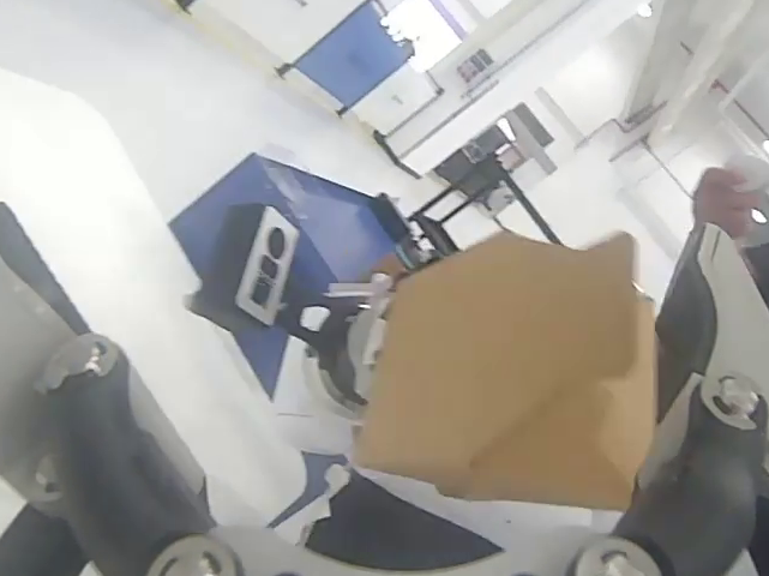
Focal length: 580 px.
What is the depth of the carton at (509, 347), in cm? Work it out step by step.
Actual size ≈ 9.2 cm
Edge pixels: (500, 501), (517, 235)
Size in the image = √((517 − 500)² + (501 − 235)²) = 267 px
Depth = focal length × actual size / size in the image = 580 × 9.2 / 267 = 20.0 cm
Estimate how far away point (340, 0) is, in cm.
487.8
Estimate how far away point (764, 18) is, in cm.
657.6
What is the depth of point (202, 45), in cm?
389.7
